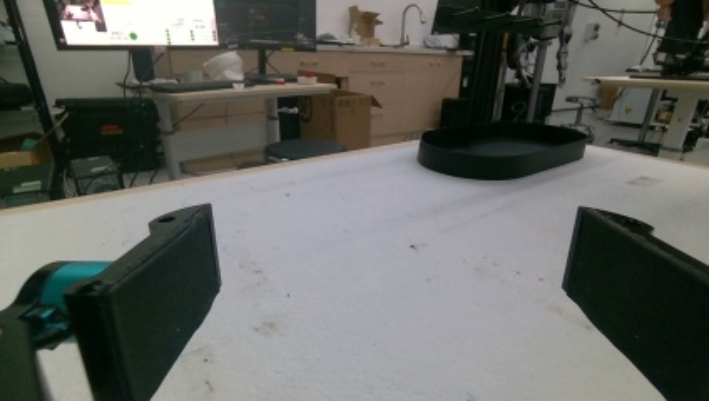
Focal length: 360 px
Report the point-to-point distance between the point at 459,89 and the point at 383,324.
A: 705 cm
B: 370 cm
-> B
Roughly how far is the point at 363,276 from the point at 423,71 in the actual scene?
A: 328 cm
B: 594 cm
C: 1077 cm
D: 181 cm
-> A
Which of the point at 459,89 and the point at 363,276 is at the greater distance from the camera?
A: the point at 363,276
B: the point at 459,89
-> B
How far away does the point at 479,249 sit from the point where this was shot?
A: 17 cm
B: 10 cm
C: 28 cm
D: 46 cm
-> C
What's the additional depth of the point at 336,146 compared with the point at 489,308?
A: 118 cm
B: 222 cm
-> A
